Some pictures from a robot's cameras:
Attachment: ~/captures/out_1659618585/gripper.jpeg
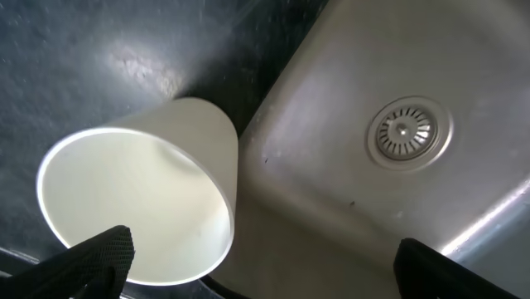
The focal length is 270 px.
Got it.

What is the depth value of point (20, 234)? 11.3 inches.
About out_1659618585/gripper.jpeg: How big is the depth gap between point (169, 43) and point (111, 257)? 4.3 inches.
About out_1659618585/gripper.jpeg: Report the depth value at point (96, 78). 8.1 inches.
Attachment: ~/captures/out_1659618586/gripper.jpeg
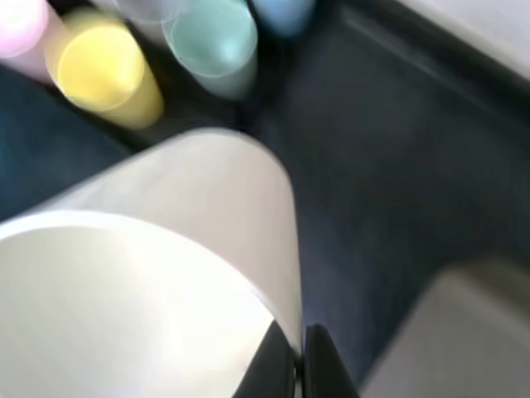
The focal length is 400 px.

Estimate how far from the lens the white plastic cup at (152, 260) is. 5.8 inches.
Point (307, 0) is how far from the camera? 13.9 inches.
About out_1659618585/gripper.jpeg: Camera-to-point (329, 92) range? 8.4 inches.
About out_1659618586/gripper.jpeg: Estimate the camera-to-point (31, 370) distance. 4.6 inches.
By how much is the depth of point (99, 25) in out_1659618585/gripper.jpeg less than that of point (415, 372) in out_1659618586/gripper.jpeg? 7.0 inches.
